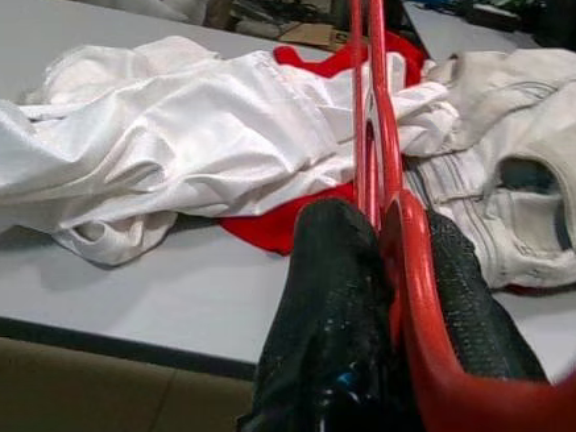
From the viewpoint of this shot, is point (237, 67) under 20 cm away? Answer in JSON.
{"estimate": false}
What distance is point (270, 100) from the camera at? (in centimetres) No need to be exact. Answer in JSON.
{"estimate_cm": 41}
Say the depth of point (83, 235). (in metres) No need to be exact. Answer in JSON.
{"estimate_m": 0.34}
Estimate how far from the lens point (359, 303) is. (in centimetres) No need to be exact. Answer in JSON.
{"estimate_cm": 7}
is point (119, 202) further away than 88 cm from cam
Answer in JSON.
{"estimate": false}
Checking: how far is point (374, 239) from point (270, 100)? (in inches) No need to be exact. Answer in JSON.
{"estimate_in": 13}
